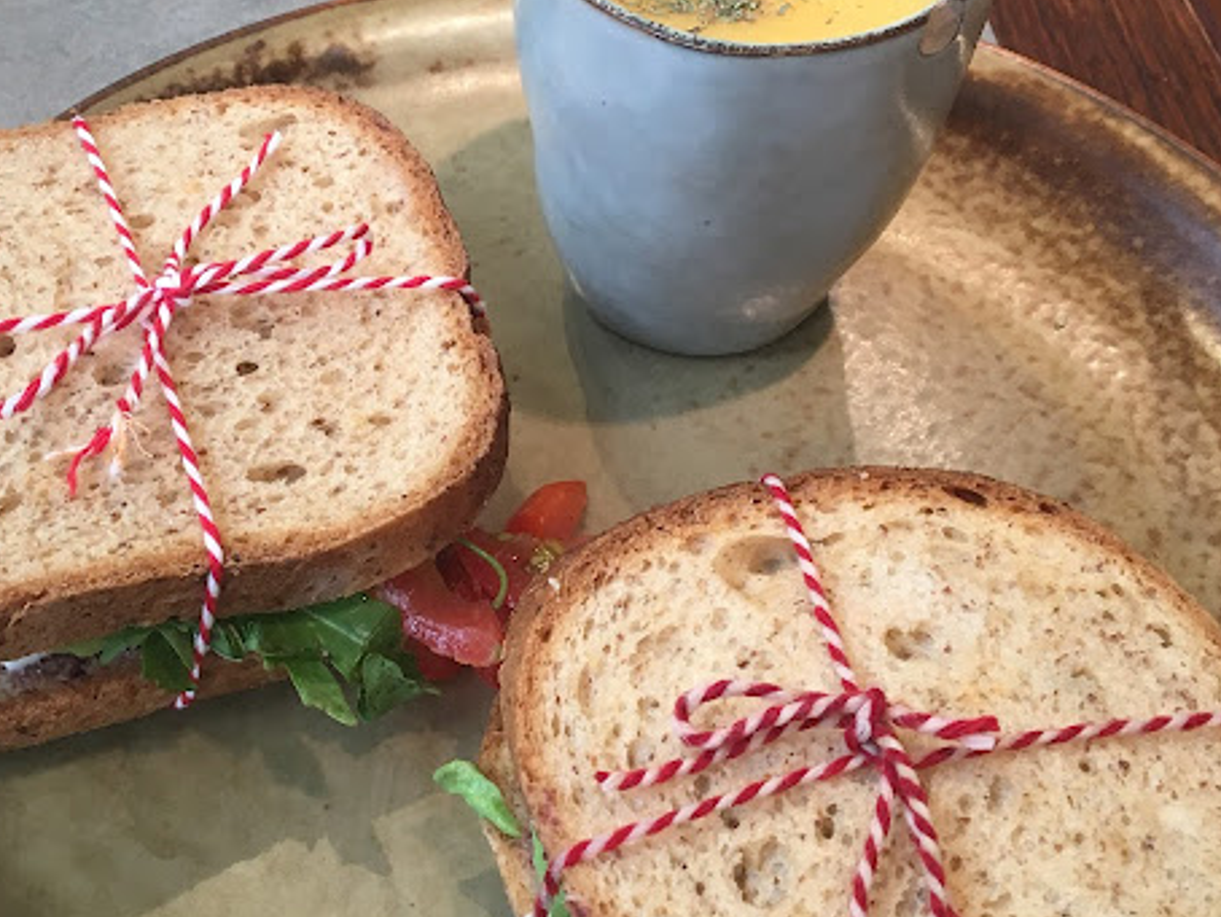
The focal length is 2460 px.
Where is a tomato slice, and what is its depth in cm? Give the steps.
Position in the image: (442, 617)
Endpoints: (385, 582), (498, 657)
Apparent size = √((498 - 385)² + (657 - 582)²) = 136 px
Actual size ≈ 2.1 cm
Depth = focal length · actual size / apparent size = 2460 · 2.1 / 136 = 38.0 cm
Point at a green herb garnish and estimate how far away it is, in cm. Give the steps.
Position in the image: (294, 646)
Endpoints: (73, 644), (412, 662)
Apparent size = √((412 - 73)² + (662 - 644)²) = 339 px
Actual size ≈ 5.2 cm
Depth = focal length · actual size / apparent size = 2460 · 5.2 / 339 = 37.7 cm
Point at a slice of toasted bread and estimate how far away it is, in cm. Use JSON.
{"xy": [33, 703], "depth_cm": 37.1}
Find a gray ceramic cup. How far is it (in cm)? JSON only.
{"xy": [740, 125], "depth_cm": 37.6}
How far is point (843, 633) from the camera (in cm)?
36.4
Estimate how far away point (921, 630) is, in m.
0.365
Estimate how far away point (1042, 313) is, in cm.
43.5
